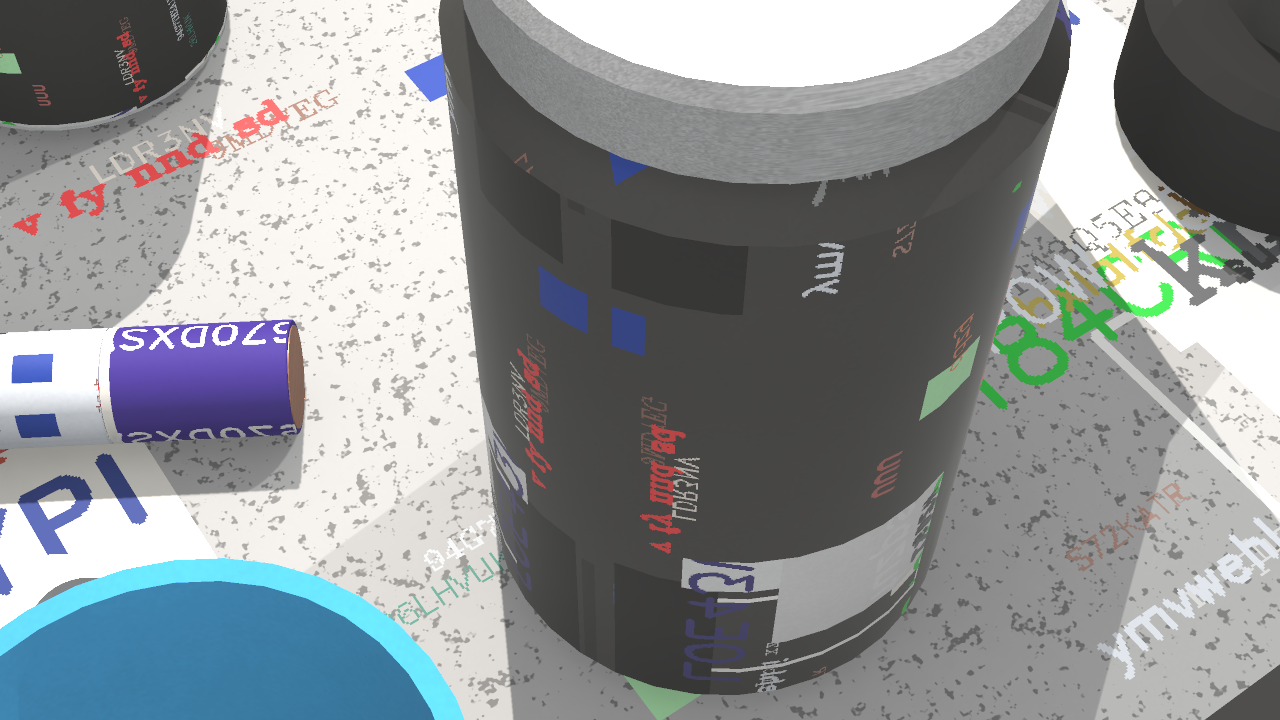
Operator: Which sits closer to the camera, point (573, 493) or point (1203, 569), in this frame? Format: JSON
Robot: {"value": "point (573, 493)"}
Operator: Between point (496, 422) and point (1027, 208), what's closest to the camera? Format: JSON
Robot: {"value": "point (1027, 208)"}
Operator: camera to point (780, 303) longer than camera to point (797, 684)? Format: JSON
Robot: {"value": false}
Operator: From point (1203, 569), how far is point (496, 422), in inches? Format: JSON
Robot: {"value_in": 5.2}
Operator: Compute the depth of point (37, 262) in camera coordinates. Measure in inches. Format: JSON
Robot: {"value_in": 13.9}
